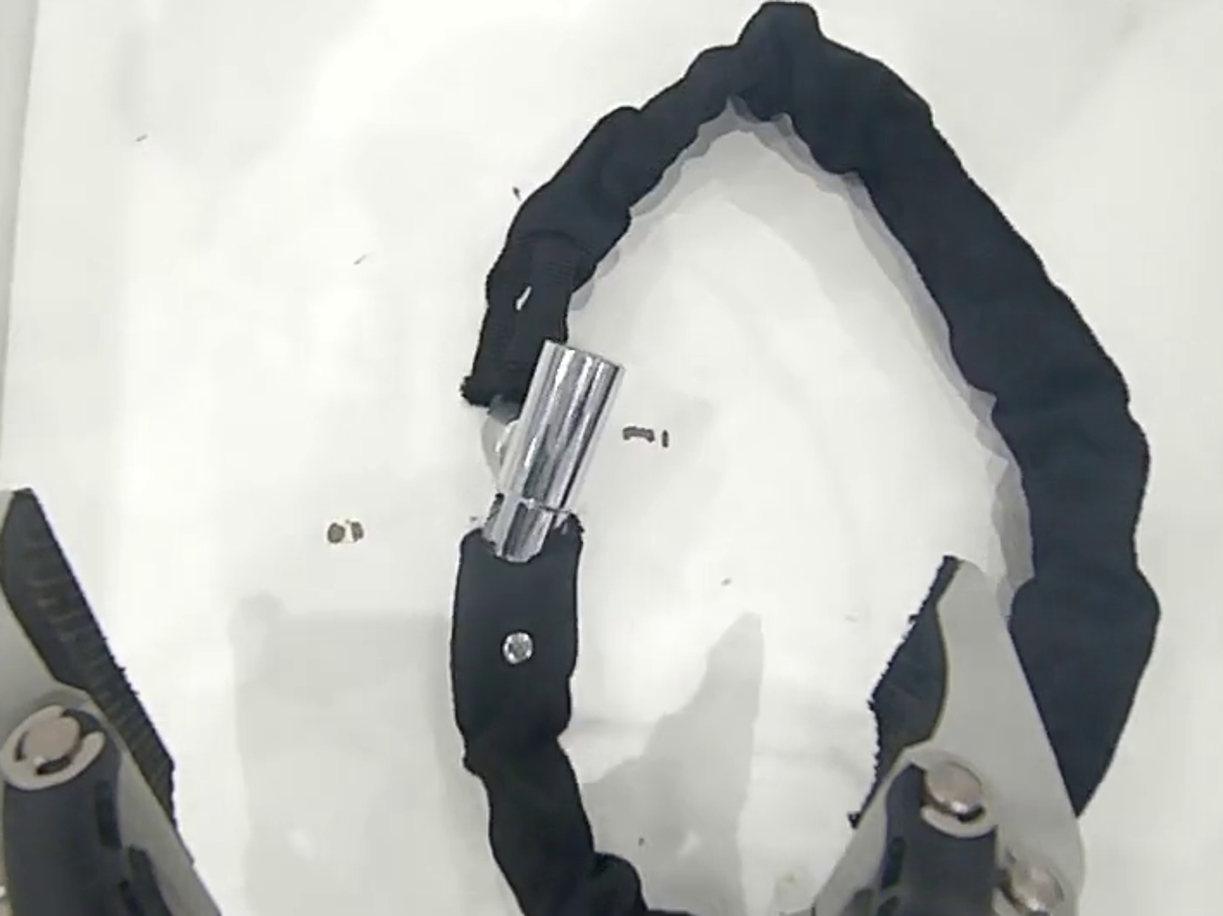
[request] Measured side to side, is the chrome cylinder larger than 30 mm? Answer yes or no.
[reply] no
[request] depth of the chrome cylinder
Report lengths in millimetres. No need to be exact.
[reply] 181 mm
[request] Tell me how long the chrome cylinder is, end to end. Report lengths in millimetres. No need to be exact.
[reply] 48 mm
